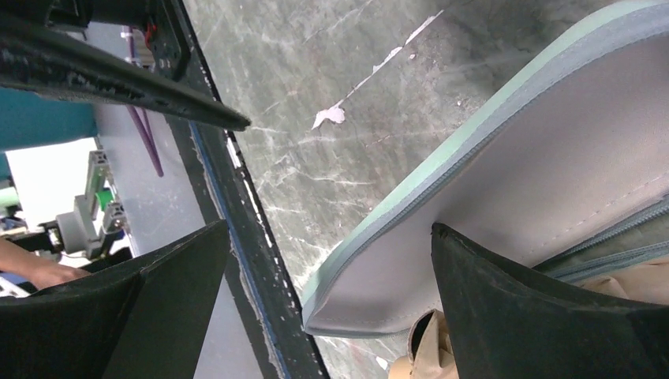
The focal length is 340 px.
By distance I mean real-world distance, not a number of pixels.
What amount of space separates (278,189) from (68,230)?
2.923 ft

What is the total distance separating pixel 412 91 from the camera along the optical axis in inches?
7.22

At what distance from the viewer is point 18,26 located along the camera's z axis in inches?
2.84

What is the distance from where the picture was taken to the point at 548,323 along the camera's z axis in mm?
64

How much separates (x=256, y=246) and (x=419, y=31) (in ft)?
0.810

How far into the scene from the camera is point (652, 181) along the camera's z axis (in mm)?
119

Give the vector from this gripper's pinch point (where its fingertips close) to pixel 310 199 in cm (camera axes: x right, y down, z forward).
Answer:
(-1.8, -1.0, 11.4)

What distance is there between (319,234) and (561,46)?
0.678ft

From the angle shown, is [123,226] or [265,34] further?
[123,226]

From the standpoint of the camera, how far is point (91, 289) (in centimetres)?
7.5

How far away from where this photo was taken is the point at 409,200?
0.369ft

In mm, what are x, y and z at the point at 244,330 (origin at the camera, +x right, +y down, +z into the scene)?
(-109, 162, 388)

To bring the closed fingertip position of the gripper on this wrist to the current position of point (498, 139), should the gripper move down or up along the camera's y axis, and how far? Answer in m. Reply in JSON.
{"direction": "up", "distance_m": 0.033}

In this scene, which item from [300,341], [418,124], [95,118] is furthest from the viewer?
[95,118]

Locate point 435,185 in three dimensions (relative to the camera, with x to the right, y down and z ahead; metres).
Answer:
(0.030, -0.001, 0.109)

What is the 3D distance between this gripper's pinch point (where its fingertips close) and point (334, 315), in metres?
0.045

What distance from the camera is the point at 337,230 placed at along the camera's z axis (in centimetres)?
24.8

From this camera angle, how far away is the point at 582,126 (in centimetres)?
10.4

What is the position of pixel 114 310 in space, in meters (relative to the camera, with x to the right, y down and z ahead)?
(-0.050, 0.027, 0.075)

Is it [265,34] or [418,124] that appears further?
[265,34]

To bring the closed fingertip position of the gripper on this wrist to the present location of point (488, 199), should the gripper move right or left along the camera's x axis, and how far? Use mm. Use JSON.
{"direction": "right", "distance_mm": 60}

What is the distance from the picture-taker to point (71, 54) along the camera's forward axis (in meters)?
0.077

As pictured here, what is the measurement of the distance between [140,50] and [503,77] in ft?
1.499

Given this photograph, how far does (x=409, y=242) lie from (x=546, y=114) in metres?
0.067

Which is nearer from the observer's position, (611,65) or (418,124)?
(611,65)

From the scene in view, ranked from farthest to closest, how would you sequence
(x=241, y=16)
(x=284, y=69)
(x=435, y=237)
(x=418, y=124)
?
(x=241, y=16) → (x=284, y=69) → (x=418, y=124) → (x=435, y=237)

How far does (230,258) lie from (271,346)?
101mm
